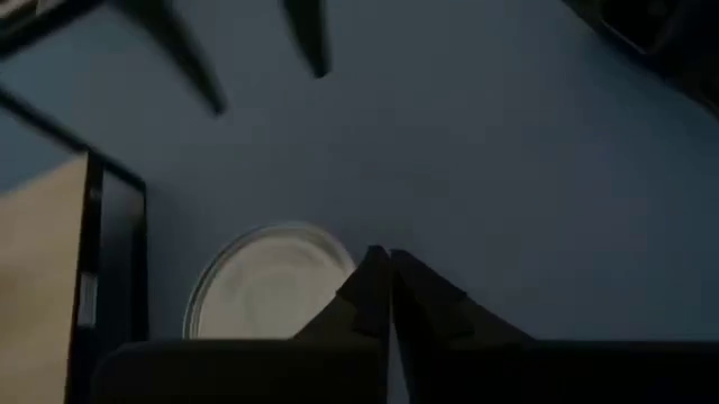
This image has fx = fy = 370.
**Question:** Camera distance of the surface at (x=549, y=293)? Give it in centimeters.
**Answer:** 16.3 cm

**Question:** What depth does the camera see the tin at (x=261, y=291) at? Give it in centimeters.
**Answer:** 18.9 cm

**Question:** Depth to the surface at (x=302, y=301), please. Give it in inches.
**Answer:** 7.0 in

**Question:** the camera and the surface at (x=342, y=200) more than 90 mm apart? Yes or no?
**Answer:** Yes

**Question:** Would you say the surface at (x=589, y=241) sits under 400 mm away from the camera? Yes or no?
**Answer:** Yes

